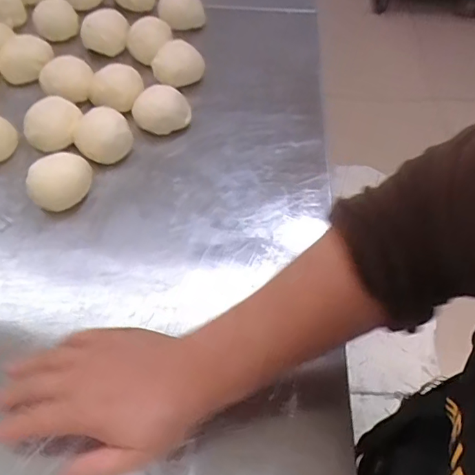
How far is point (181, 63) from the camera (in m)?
0.591
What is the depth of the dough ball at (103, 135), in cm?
53.9
